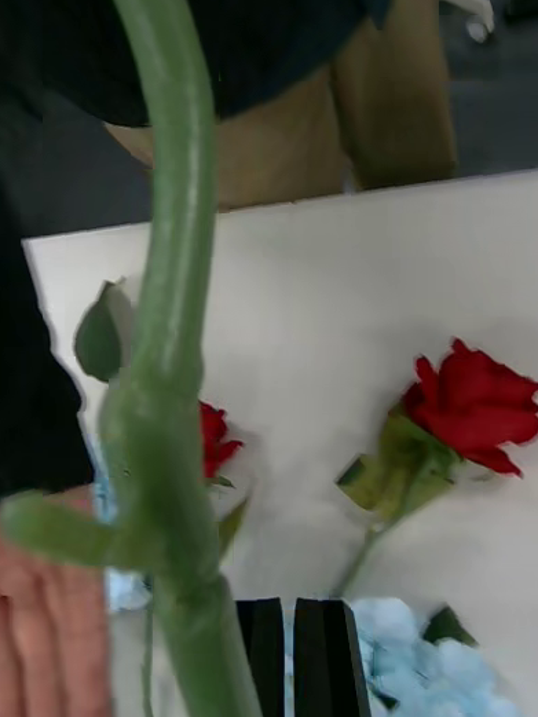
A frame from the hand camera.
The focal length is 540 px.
Distance of pixel (x=266, y=544) from the lens in centimeters? approximately 40 centimeters
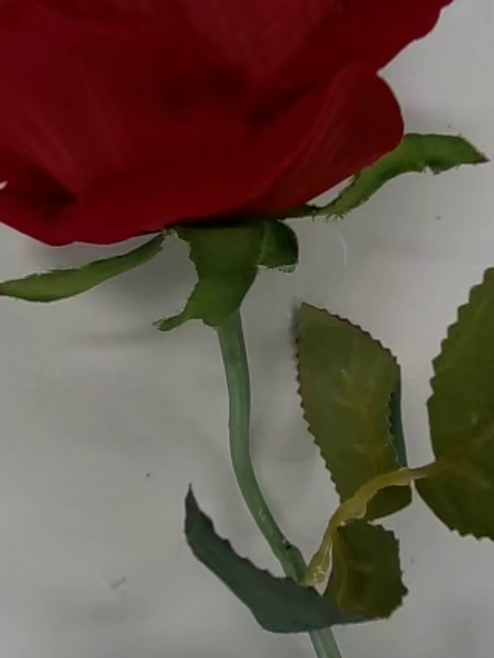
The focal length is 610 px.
Distance of the stem at (x=240, y=441) from the lens in centimeters? approximately 15 centimeters
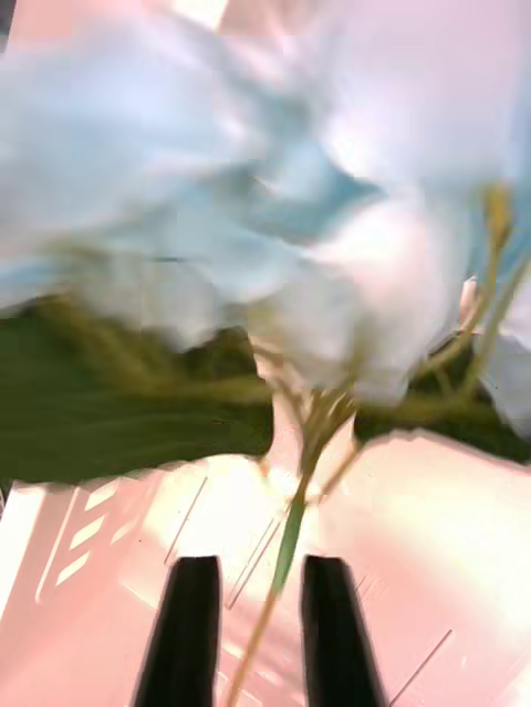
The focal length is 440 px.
Distance of pixel (x=354, y=527) from the lens in centimeters? approximately 24 centimeters
